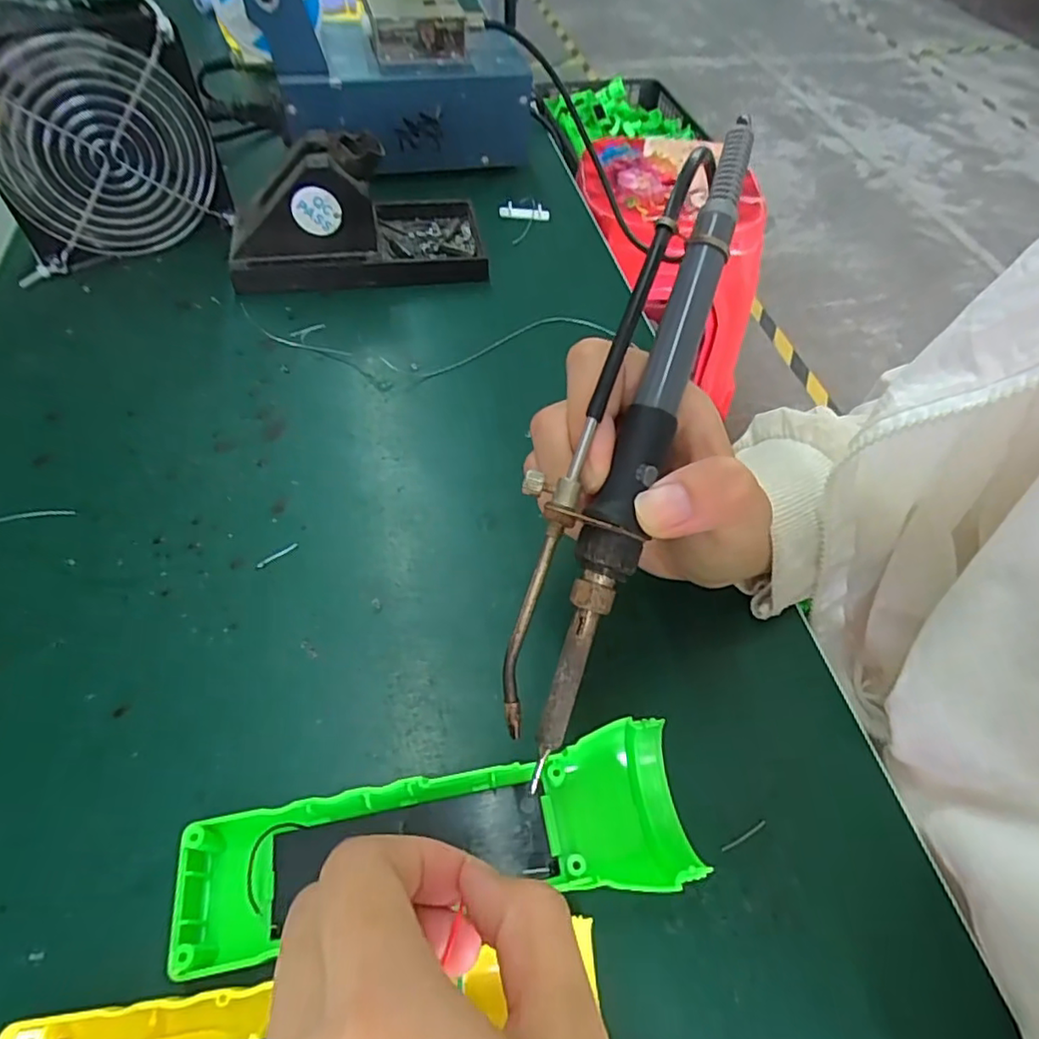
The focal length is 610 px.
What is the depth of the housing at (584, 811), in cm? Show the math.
Edges: (172, 904), (678, 811)
Actual size: about 16.9 cm
Apparent size = sqrt((678 - 172)^2 + (904 - 811)^2) = 514 px
Depth = focal length * actual size / apparent size = 610 * 16.9 / 514 = 20.1 cm
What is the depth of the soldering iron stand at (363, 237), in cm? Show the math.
Edges: (228, 265), (486, 254)
Actual size: about 16.2 cm
Apparent size = sqrt((486 - 228)^2 + (265 - 254)^2) = 258 px
Depth = focal length * actual size / apparent size = 610 * 16.2 / 258 = 38.3 cm
